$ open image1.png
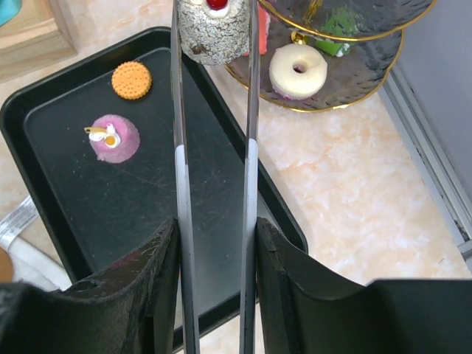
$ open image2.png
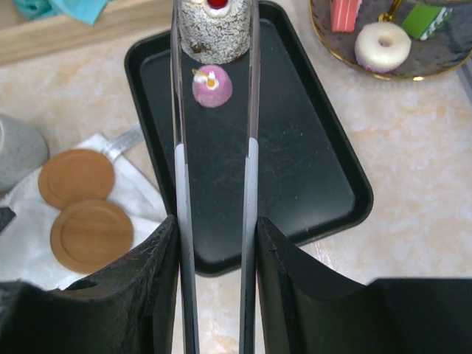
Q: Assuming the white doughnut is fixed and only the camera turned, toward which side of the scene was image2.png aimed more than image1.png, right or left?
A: Left
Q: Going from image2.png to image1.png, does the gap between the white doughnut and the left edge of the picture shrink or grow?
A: Shrink
